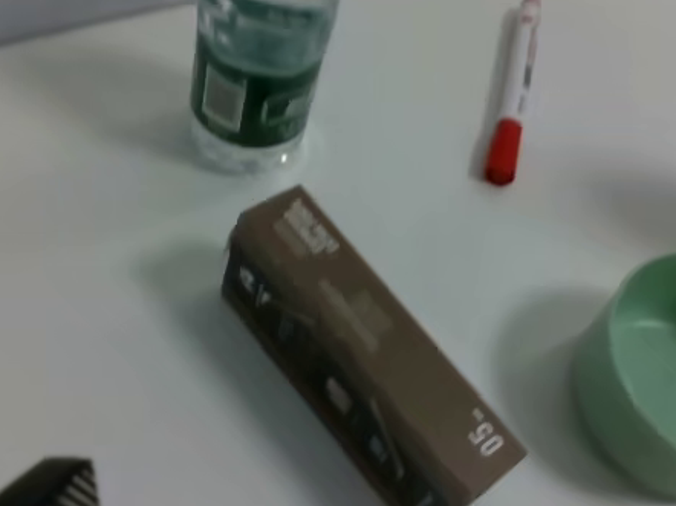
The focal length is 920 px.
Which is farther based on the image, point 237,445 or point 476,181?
point 476,181

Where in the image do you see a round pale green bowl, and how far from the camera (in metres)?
(647, 427), 0.389 metres

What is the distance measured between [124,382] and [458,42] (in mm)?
299

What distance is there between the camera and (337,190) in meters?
0.473

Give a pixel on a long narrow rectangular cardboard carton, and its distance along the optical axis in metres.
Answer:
[370, 358], 0.364 metres

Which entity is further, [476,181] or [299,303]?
[476,181]

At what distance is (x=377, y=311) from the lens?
0.377 m

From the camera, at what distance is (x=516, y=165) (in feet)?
1.680

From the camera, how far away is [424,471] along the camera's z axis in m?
0.352

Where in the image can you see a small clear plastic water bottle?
(262, 60)

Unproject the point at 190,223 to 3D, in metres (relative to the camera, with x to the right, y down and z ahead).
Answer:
(-0.069, -0.014, 0.437)

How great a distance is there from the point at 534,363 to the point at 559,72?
208 mm

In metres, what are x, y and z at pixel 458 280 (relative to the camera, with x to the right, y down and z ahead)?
(0.059, 0.014, 0.458)

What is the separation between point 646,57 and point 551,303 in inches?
8.57

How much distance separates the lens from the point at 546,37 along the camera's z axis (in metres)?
0.582

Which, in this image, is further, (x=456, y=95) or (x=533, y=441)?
(x=456, y=95)

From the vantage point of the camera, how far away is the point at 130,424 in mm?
374

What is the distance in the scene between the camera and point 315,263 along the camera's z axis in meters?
0.383

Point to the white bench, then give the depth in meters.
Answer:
(34,291), 0.398 meters

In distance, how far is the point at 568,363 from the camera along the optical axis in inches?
17.52

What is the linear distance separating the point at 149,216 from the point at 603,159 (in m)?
0.262
